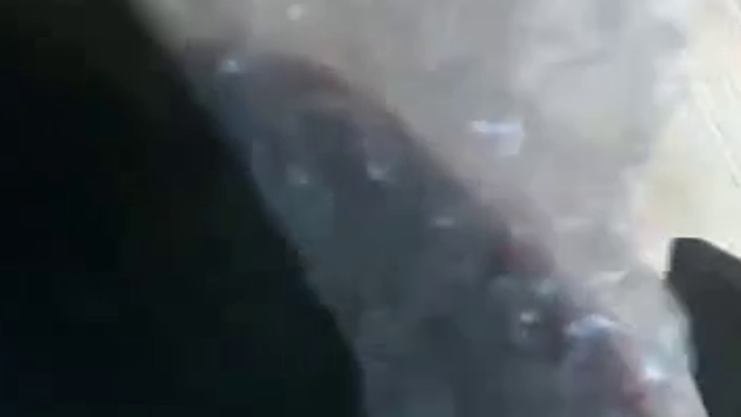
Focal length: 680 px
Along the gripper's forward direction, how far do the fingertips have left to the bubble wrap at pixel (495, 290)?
1.2 cm.
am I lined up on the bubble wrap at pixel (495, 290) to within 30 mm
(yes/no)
Yes.
